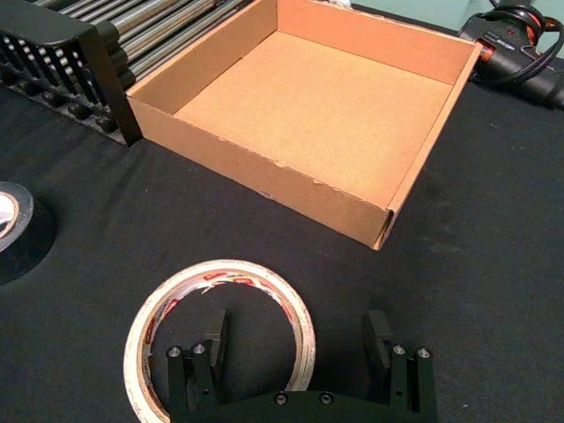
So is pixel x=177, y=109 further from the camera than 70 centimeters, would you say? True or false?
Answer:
false
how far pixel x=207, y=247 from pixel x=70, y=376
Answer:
~9.5 centimeters
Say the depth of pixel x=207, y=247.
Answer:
~21.3 centimeters
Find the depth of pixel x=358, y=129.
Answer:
~27.2 centimeters
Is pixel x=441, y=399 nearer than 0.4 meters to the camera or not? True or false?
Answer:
true
